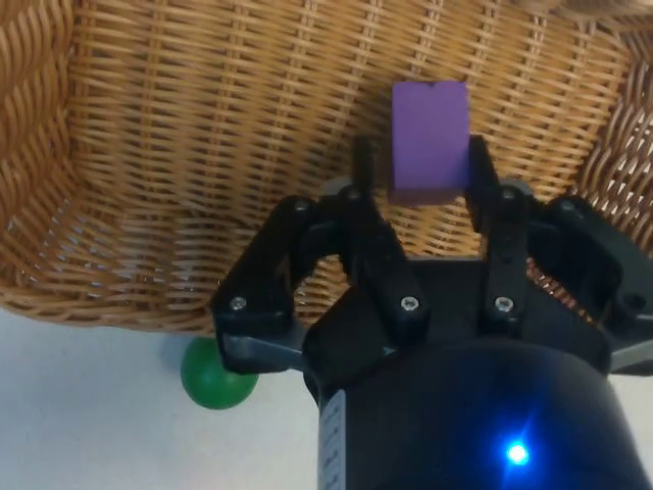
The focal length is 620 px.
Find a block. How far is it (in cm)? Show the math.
Pixel: (431, 121)
Edges: (429, 204), (431, 82)
Span in pixels = √((431 − 429)² + (204 − 82)²) = 122 px
True span ≈ 4.5 cm
Distance from the camera = focal length × true span ÷ span in pixels = 620 × 4.5 ÷ 122 = 22.9 cm
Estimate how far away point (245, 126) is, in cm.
27.1
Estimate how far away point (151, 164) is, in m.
0.274
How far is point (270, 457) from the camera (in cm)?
41.8
